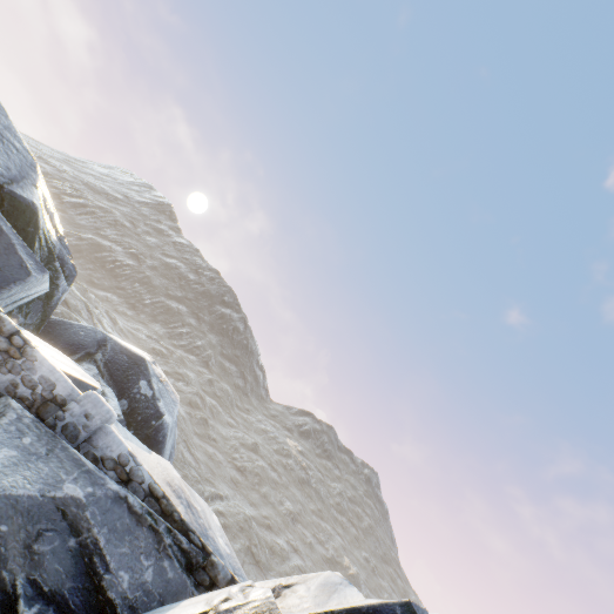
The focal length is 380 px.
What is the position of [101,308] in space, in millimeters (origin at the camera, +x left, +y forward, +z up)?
(28887, 52748, -377)

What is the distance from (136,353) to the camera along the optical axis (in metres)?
17.4

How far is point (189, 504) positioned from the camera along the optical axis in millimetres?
12423

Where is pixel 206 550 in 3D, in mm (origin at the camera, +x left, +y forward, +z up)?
(1893, 6851, -4585)

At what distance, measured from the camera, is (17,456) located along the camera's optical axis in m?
5.67

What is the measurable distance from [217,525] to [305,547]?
4190cm

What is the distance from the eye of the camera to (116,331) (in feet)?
174

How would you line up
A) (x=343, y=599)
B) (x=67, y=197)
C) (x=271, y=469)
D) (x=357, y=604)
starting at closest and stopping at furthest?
(x=357, y=604)
(x=343, y=599)
(x=271, y=469)
(x=67, y=197)

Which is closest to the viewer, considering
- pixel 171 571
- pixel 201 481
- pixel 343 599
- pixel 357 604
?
pixel 357 604

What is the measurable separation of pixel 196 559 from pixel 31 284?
9592mm

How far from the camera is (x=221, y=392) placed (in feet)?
243

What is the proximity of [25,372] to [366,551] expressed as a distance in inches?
3323

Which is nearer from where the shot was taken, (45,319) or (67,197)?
(45,319)

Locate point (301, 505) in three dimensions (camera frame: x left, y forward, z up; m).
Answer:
(0.96, 60.91, -33.11)

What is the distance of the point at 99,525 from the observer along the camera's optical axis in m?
5.66

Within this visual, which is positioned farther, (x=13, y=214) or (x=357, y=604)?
(x=13, y=214)

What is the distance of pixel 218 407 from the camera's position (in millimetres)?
67564

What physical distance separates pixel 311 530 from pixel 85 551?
198 feet

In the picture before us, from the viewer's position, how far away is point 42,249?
14.3m

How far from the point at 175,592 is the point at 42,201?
14209 mm

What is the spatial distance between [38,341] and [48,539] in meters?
8.85

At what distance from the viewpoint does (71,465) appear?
19.7ft

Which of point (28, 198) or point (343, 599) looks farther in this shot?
point (28, 198)
